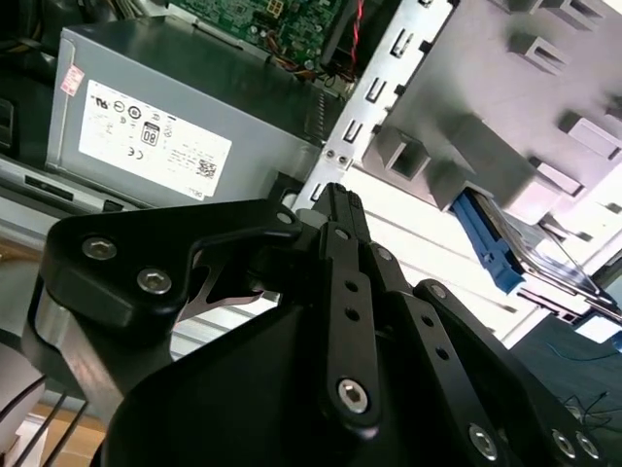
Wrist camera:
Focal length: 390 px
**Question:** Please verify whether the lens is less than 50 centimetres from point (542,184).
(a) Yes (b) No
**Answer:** (a) Yes

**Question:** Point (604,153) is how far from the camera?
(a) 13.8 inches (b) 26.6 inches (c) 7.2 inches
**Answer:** (a) 13.8 inches

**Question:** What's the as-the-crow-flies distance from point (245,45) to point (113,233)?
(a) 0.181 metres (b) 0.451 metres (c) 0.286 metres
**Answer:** (c) 0.286 metres

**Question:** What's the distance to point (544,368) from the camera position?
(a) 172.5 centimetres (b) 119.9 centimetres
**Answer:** (a) 172.5 centimetres

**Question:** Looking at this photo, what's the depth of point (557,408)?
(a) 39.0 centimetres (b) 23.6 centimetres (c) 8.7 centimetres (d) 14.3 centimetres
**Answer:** (c) 8.7 centimetres

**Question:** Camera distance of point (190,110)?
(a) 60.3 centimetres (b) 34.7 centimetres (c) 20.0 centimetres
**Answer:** (c) 20.0 centimetres

